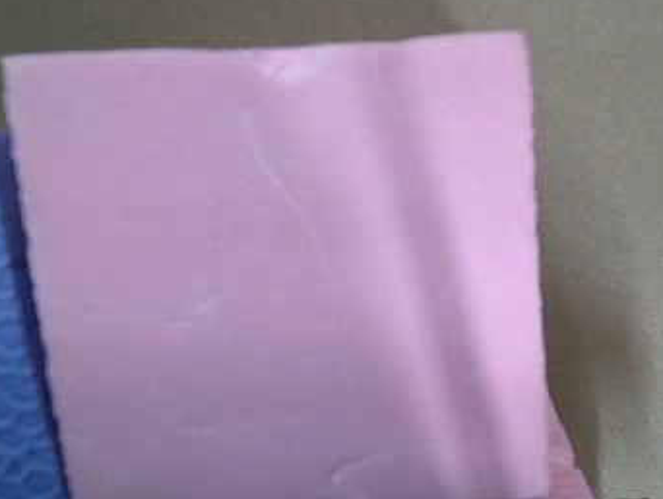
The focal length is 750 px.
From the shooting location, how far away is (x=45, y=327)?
9.6 cm

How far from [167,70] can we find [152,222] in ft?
0.06

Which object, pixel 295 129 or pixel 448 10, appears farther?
pixel 448 10

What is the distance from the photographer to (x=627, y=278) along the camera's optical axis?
0.482 ft

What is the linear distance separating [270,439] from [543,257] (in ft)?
0.25

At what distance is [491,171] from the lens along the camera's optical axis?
0.09 m

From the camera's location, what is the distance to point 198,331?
0.09 m

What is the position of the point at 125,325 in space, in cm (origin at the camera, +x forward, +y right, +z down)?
(9.4, -2.4, 0.9)

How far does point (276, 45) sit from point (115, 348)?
0.07 m

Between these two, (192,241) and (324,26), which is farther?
(324,26)

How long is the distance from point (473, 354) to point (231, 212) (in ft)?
0.11

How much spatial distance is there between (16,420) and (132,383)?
1.5cm

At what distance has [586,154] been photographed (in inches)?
5.66

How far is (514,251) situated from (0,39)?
11.5cm

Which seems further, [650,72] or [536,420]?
[650,72]

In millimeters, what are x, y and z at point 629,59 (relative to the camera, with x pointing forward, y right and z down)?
(140, 58, -37)

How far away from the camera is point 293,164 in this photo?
89 millimetres

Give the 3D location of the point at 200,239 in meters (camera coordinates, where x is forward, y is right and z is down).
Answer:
(0.092, -0.015, -0.001)

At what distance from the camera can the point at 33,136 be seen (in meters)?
0.09

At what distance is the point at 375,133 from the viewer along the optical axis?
0.09 meters

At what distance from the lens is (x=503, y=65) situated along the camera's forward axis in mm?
85
